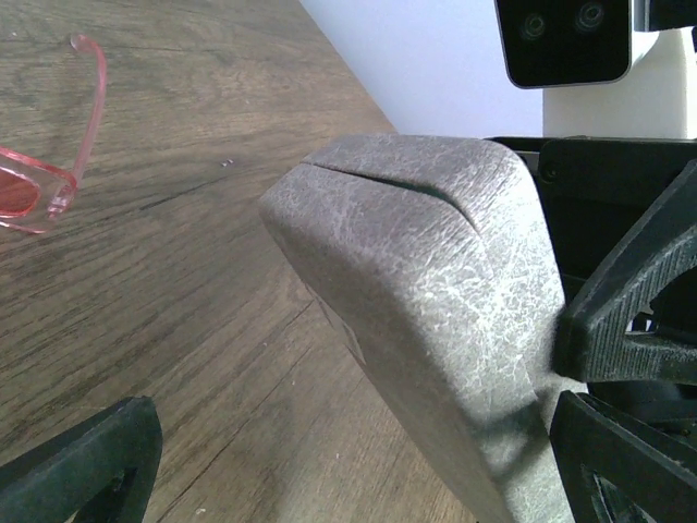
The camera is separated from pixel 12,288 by 17.1 centimeters.
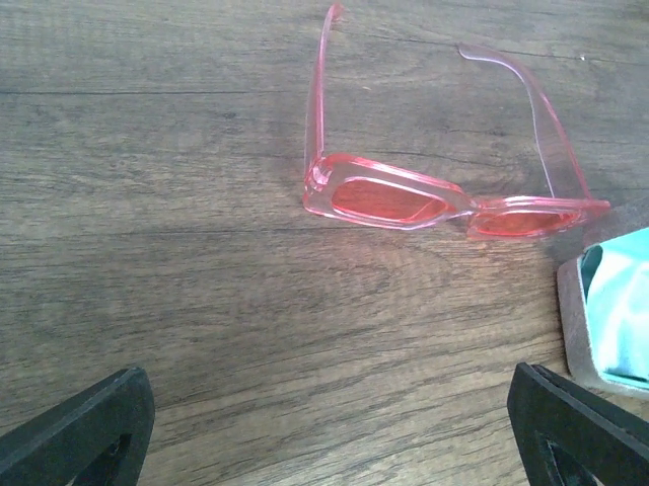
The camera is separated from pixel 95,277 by 14.5 centimeters.
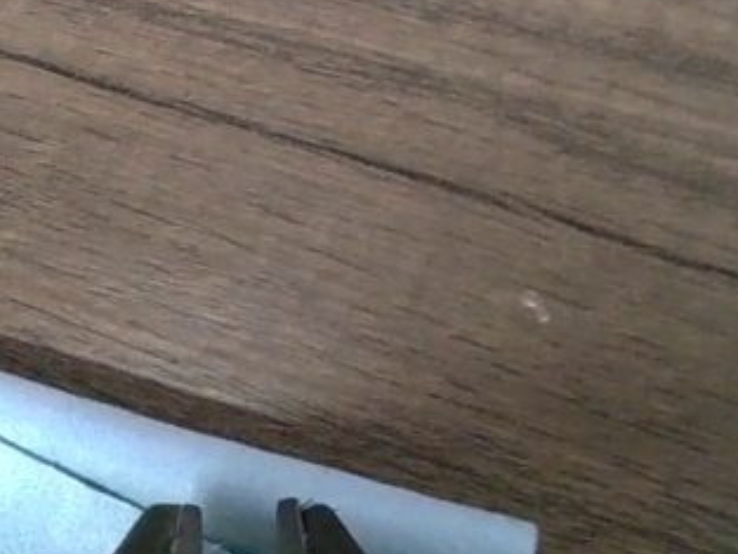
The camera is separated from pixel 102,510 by 10.2 centimeters.
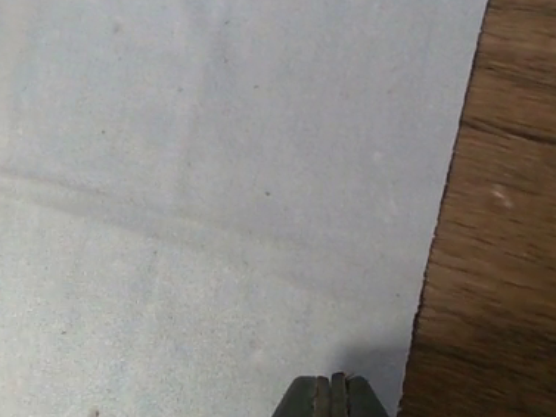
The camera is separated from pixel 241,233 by 11.3 centimeters.
